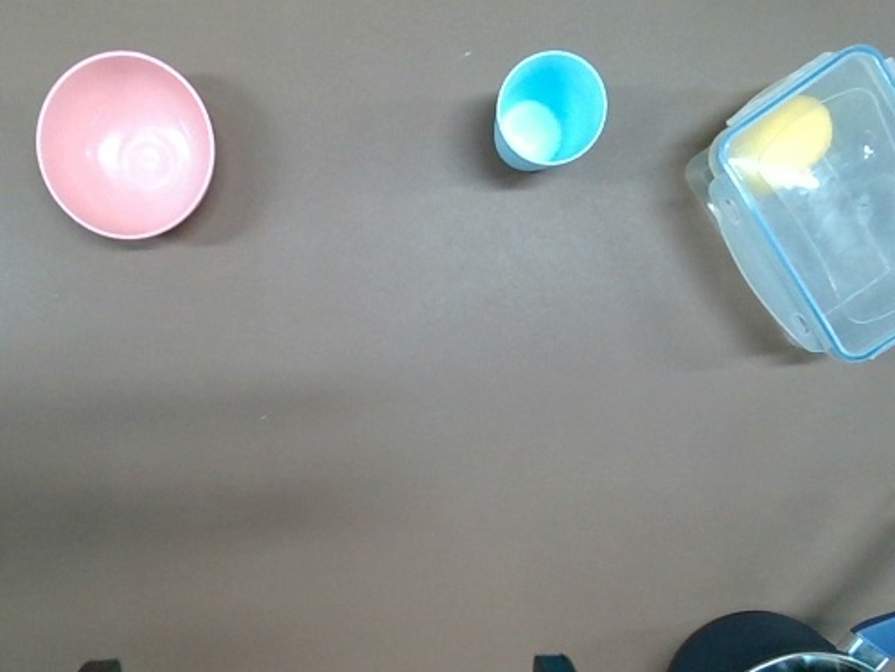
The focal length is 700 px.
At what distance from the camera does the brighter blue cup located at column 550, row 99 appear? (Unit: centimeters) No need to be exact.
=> 54 centimeters
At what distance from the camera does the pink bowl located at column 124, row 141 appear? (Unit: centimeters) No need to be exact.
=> 55 centimeters
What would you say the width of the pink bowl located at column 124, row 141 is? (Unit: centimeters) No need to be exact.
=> 14 centimeters
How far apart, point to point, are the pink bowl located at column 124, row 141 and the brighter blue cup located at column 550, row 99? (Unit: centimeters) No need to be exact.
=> 34 centimeters
